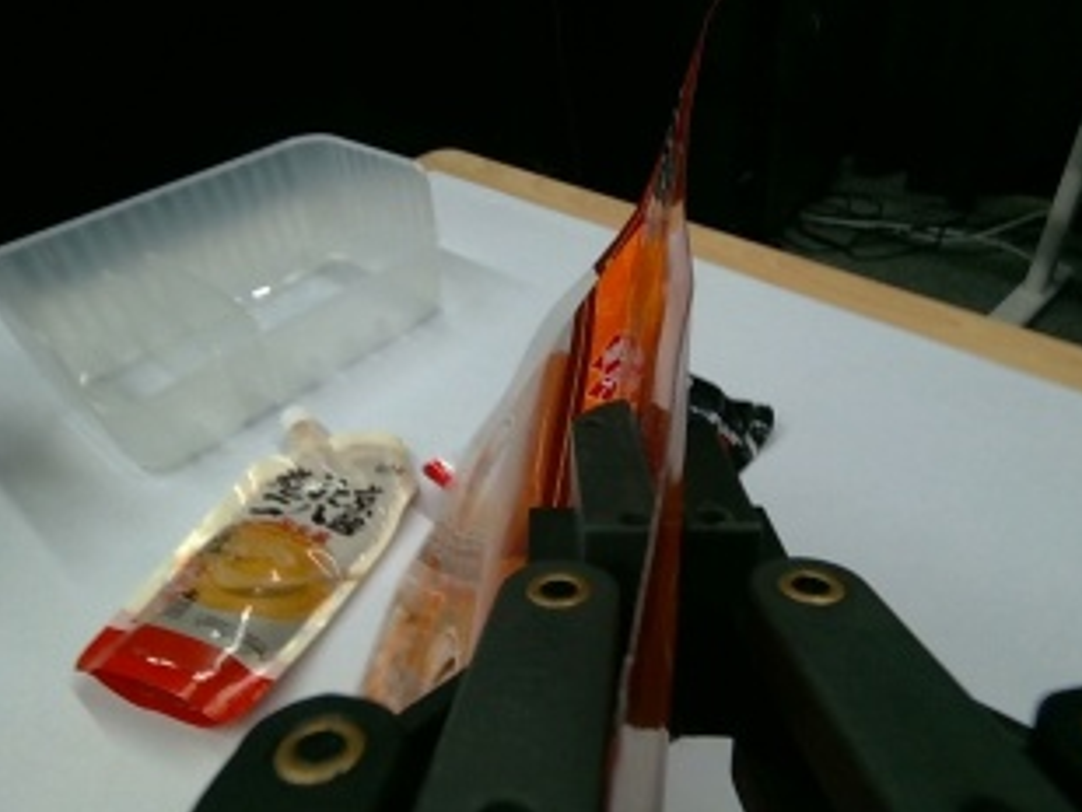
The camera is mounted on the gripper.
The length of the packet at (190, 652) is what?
6.2 in
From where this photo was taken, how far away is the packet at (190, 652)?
11.3 in
